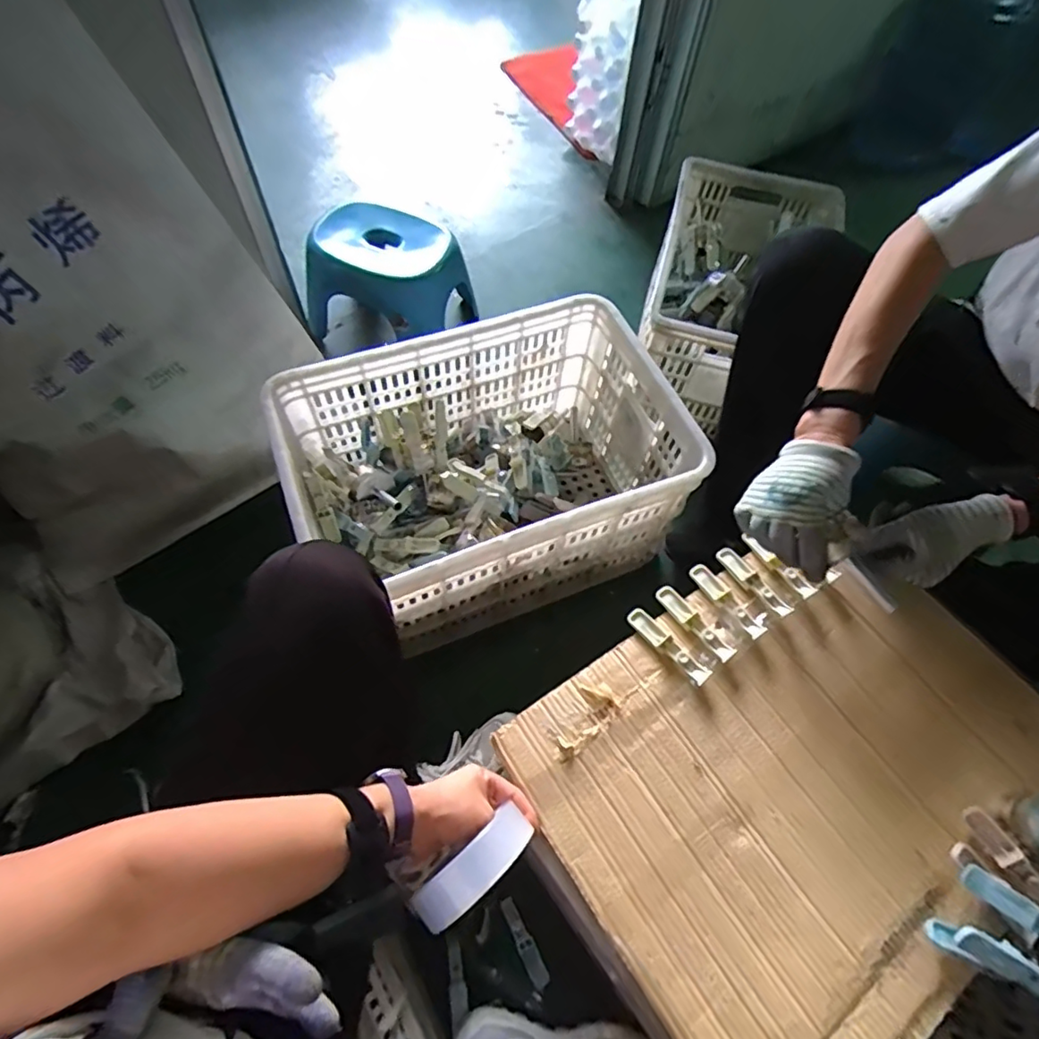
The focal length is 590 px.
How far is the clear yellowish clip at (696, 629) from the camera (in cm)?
64.9
